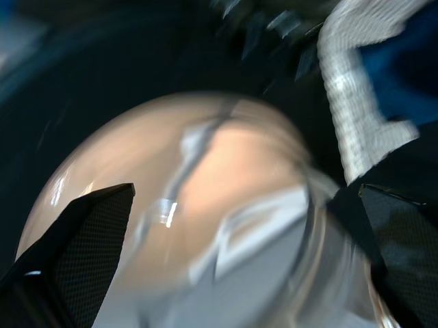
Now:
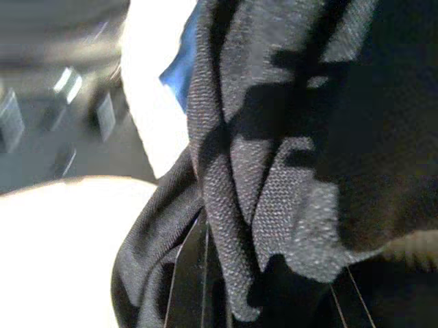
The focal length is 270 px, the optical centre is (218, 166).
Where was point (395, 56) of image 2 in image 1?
out of view
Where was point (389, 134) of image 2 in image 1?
out of view
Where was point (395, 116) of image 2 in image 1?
out of view
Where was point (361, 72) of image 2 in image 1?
out of view
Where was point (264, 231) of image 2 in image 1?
out of view
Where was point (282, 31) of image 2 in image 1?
out of view
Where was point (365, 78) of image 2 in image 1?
out of view
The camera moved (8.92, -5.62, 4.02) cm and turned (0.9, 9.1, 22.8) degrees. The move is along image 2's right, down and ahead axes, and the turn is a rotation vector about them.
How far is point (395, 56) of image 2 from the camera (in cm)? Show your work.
In image 1: out of view, so can't triangulate
Depth ≈ 6.7 cm
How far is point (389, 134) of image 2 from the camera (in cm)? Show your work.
In image 1: out of view, so can't triangulate
Depth ≈ 6.8 cm
